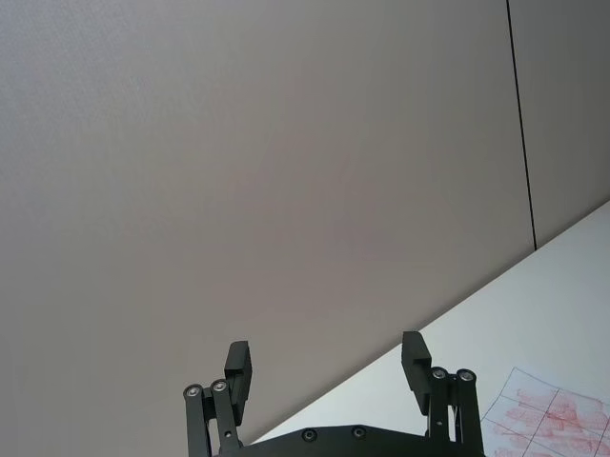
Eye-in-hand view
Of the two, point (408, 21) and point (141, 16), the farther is point (408, 21).
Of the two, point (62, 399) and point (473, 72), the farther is point (473, 72).
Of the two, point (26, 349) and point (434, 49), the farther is point (434, 49).
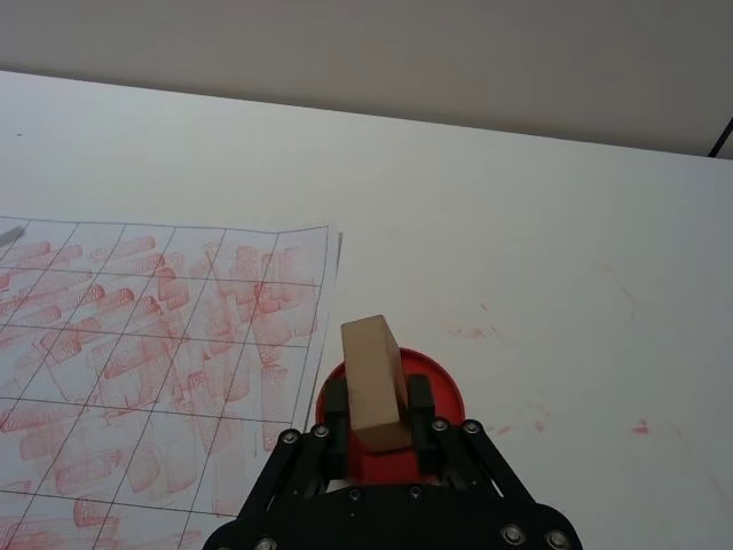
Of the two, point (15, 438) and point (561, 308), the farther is point (561, 308).
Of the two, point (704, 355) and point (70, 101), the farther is point (70, 101).
